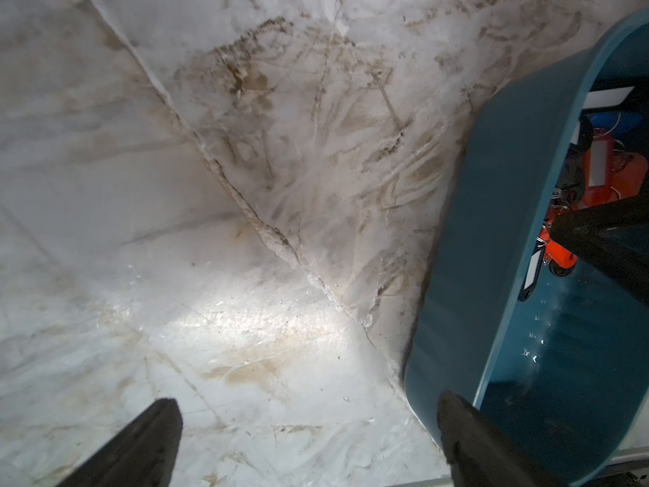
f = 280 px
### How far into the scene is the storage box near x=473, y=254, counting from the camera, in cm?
Around 15.3 centimetres.

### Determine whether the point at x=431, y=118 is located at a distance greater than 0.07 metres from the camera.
Yes.

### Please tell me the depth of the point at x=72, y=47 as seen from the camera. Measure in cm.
Around 10.6 centimetres.

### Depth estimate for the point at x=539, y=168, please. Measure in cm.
Around 12.5 centimetres.

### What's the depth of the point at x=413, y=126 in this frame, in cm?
Around 16.6 centimetres.

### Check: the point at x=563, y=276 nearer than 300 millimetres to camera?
Yes.

